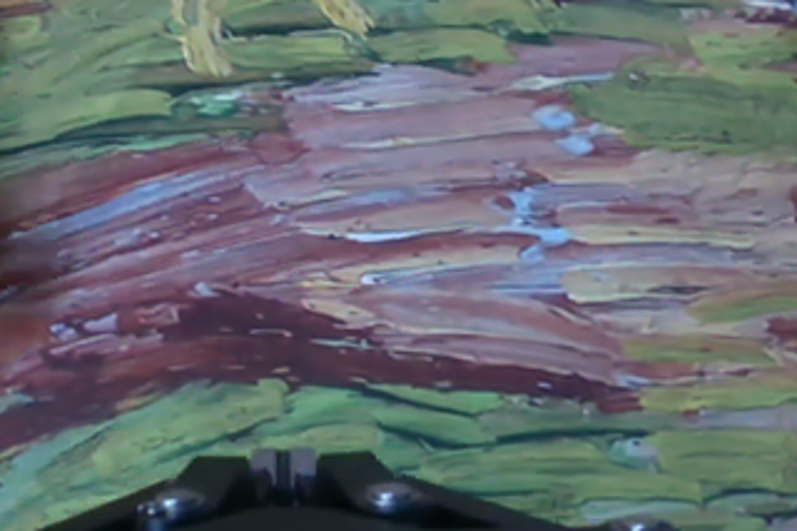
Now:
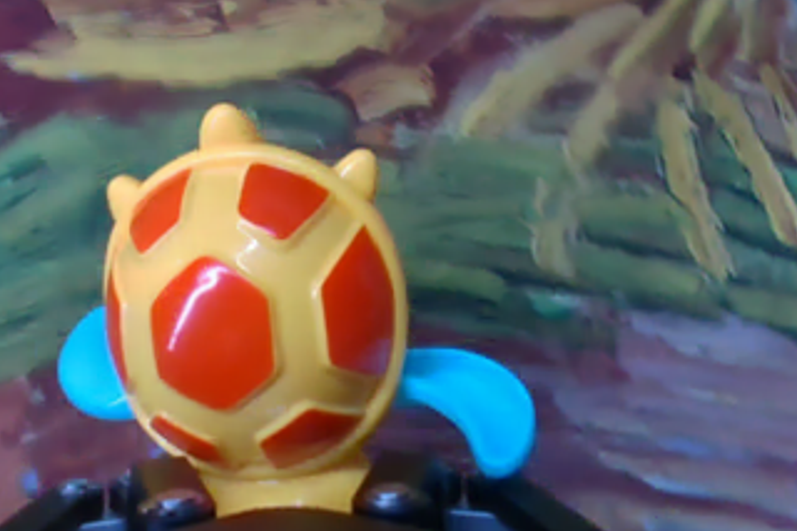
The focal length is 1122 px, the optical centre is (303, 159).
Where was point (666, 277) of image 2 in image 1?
[313, 47]
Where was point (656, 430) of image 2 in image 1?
[345, 188]
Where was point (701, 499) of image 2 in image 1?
[405, 239]
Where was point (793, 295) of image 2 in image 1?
[432, 28]
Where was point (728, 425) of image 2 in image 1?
[410, 164]
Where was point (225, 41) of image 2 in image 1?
out of view
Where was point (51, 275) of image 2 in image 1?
out of view
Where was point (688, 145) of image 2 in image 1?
out of view
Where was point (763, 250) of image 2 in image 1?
out of view
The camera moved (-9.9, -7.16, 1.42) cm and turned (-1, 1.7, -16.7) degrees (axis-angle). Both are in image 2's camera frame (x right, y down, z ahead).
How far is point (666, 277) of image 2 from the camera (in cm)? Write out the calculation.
In image 1: (313, 47)
Lens distortion: small
Corrected for the turn = (313, 47) rotated by (1, -1.7, 16.7) degrees = (315, 30)
Parallax in x = 315 - 666 = -351 px
Pixels from centre = 315 - 303 = 12 px
Depth = (focal length × move right - pixels from centre × move ahead) / parallax = (1122 × (-9.9) - 12 × 1.42) / (-351) = (-11107.8 - 17.04) / (-351) = -11124.84 / (-351) = 31.7 cm
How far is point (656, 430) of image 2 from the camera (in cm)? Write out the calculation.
In image 1: (345, 188)
Lens distortion: small
Corrected for the turn = (345, 188) rotated by (1, -1.7, 16.7) degrees = (305, 175)
Parallax in x = 305 - 656 = -351 px
Pixels from centre = 305 - 303 = 2 px
Depth = (focal length × move right - pixels from centre × move ahead) / parallax = (1122 × (-9.9) - 2 × 1.42) / (-351) = (-11107.8 - 2.84) / (-351) = -11110.64 / (-351) = 31.7 cm
